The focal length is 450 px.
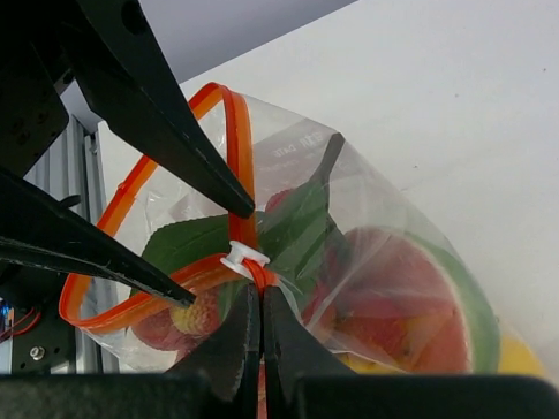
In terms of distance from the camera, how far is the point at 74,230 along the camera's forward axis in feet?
0.406

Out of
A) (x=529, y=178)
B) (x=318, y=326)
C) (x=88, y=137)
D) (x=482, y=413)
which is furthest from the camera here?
(x=88, y=137)

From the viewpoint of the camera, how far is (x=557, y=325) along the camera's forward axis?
1.128 ft

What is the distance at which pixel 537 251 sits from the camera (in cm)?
38.1

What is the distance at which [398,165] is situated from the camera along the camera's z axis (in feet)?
1.550

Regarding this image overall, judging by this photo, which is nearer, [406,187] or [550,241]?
[550,241]

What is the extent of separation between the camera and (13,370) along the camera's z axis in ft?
1.446

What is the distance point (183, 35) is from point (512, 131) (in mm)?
458

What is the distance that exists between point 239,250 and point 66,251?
0.054m

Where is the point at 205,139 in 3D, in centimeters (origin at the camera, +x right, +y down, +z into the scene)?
(-2.5, -2.3, 15.1)

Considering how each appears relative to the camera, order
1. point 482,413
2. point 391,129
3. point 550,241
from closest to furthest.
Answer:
point 482,413 < point 550,241 < point 391,129

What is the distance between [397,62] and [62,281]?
46.5cm

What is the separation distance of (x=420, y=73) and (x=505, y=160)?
16.0cm

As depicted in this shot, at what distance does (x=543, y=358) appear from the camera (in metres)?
0.333

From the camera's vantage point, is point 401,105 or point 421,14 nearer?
point 401,105

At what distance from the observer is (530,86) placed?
1.591ft

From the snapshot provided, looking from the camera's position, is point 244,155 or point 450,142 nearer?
point 244,155

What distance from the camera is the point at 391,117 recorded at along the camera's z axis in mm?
513

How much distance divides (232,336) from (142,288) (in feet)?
0.200

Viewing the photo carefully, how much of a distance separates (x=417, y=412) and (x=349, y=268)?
161 mm

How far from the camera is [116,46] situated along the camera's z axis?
12.4 centimetres

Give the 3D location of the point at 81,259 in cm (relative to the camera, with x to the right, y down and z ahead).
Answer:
(-5.7, 1.4, 12.6)

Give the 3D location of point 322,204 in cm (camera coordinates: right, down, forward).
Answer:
(1.8, -0.2, 19.2)
